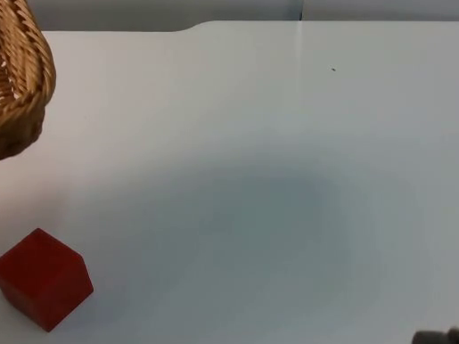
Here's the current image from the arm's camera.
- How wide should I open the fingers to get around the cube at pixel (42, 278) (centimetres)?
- roughly 6.8 centimetres
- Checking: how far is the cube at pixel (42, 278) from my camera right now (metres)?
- Roughly 0.403 metres.
